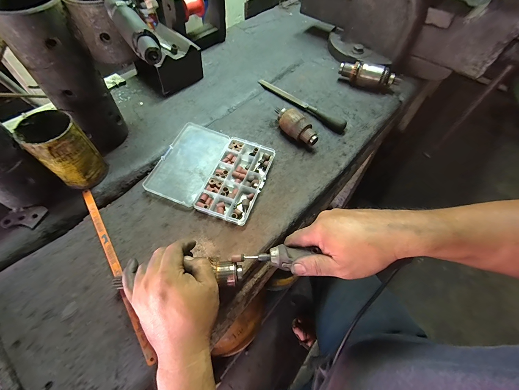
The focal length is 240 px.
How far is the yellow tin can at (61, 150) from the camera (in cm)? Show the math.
Opposite edges: (27, 116), (102, 180)
Physical size ≈ 16.4 cm
Size in the image = √((102 − 27)² + (180 − 116)²) = 99 px
Distance from the camera = focal length × physical size ÷ size in the image = 240 × 16.4 ÷ 99 = 39.8 cm
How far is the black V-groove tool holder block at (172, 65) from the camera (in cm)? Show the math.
Opposite edges: (159, 23), (166, 96)
Physical size ≈ 17.6 cm
Size in the image = √((166 − 159)² + (96 − 23)²) = 73 px
Distance from the camera = focal length × physical size ÷ size in the image = 240 × 17.6 ÷ 73 = 57.9 cm
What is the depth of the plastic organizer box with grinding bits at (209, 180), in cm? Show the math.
Opposite edges: (163, 155), (262, 189)
Physical size ≈ 19.9 cm
Size in the image = √((262 − 163)² + (189 − 155)²) = 105 px
Distance from the camera = focal length × physical size ÷ size in the image = 240 × 19.9 ÷ 105 = 45.5 cm
